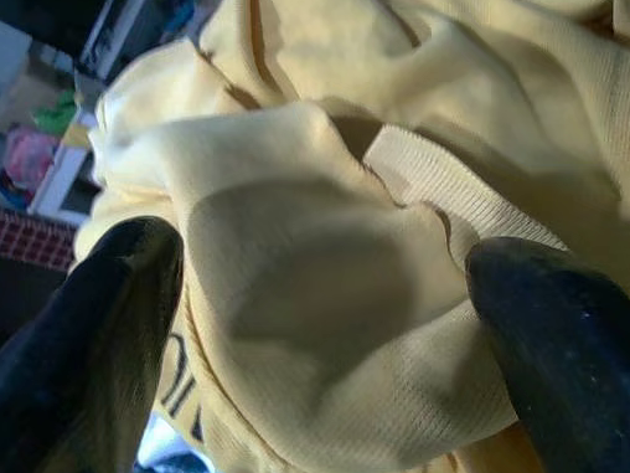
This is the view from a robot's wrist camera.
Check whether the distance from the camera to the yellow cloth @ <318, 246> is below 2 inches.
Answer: No
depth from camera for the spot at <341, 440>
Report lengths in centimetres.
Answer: 9.6
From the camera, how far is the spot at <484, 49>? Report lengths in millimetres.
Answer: 140
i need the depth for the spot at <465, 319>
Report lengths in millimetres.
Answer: 105
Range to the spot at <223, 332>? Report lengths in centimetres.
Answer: 10.5
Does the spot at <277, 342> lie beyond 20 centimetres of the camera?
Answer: No
